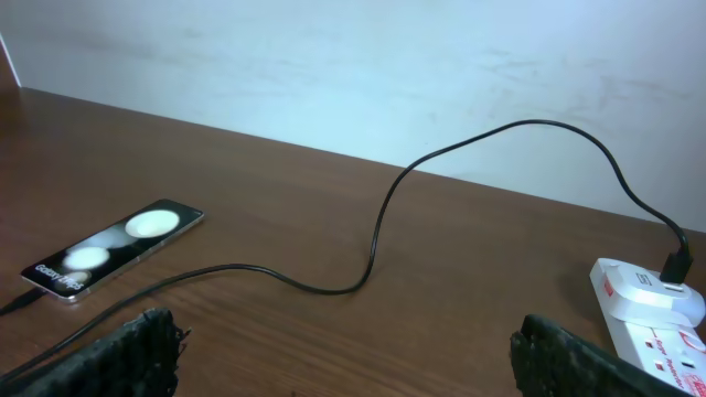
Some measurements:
Estimate the straight-line distance from the gripper tips to the white adapter @ [653, 310].
331 millimetres
